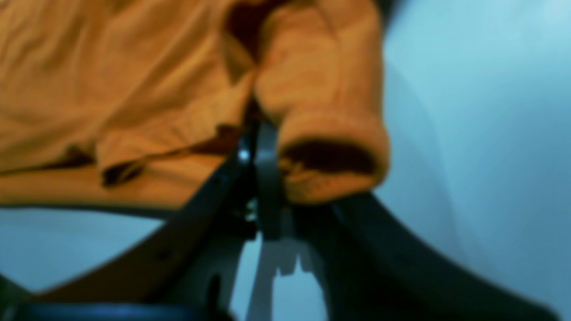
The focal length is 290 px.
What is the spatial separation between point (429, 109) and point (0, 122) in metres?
0.338

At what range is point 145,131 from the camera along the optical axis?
0.168 meters

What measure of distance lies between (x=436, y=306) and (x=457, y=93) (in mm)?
101

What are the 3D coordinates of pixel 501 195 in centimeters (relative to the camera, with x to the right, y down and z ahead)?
(8.4, 1.4, 11.3)

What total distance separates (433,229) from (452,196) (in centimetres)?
1.6

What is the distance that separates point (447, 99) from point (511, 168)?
0.118ft

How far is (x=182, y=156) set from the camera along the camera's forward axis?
0.156 m

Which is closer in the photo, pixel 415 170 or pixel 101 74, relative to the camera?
pixel 415 170

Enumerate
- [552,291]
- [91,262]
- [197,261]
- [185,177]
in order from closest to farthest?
[197,261] < [552,291] < [185,177] < [91,262]

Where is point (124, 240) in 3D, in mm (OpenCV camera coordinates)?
(-109, 54, 192)

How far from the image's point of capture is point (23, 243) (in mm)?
262

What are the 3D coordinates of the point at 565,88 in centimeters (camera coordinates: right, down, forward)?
(10.3, -2.6, 10.5)

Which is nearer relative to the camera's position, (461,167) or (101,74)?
(461,167)

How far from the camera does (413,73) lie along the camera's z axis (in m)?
0.127

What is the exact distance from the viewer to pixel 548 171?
10.7cm

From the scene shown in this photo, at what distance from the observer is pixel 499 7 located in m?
0.113

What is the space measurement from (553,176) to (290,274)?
0.389ft

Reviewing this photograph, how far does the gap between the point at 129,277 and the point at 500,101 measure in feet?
0.446

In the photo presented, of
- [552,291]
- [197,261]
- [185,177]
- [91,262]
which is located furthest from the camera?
[91,262]

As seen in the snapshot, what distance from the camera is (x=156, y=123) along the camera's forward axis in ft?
0.544

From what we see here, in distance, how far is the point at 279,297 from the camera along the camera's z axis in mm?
152

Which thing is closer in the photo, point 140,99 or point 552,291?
point 552,291

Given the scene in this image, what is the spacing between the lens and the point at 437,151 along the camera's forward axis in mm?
122
